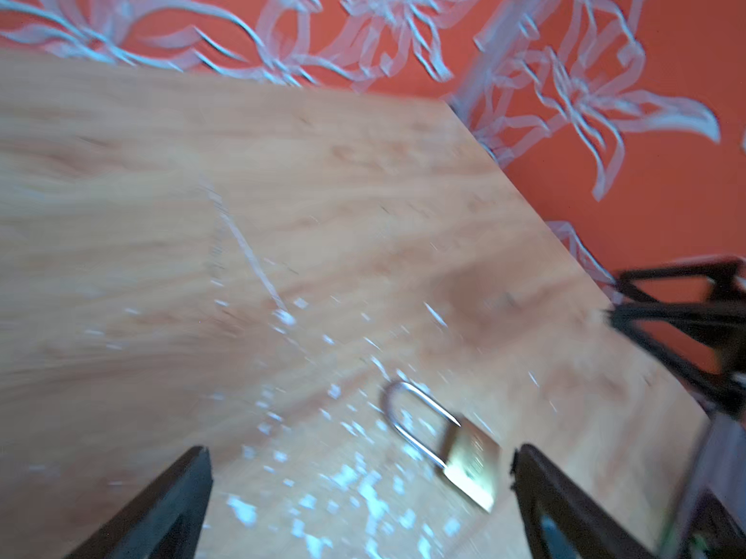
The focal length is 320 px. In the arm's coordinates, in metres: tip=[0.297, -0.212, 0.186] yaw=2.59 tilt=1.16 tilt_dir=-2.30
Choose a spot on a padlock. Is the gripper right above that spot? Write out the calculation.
Padlock: pixel (469, 465)
Going straight down, the gripper lands at: (260, 513)
Offset right in the image: about 0.171 m
Offset up in the image: about 0.036 m
Image right, in the arm's axes = (cos(yaw), sin(yaw)) = (cos(2.59), sin(2.59)) = (-0.852, 0.524)
Image up, in the arm's axes = (-sin(yaw), cos(yaw)) = (-0.524, -0.852)
Move = offset right * image right + offset up * image up = 0.171 * (-0.852, 0.524) + 0.036 * (-0.524, -0.852) = (-0.165, 0.059) m
New position = tip + move = (0.297, -0.212) + (-0.165, 0.059) = (0.132, -0.153) m
Distance to move = sqrt((-0.165)^2 + 0.059^2) = 0.175 m
Lined up (within 0.02 m)? 0.175 >= 0.02, so no
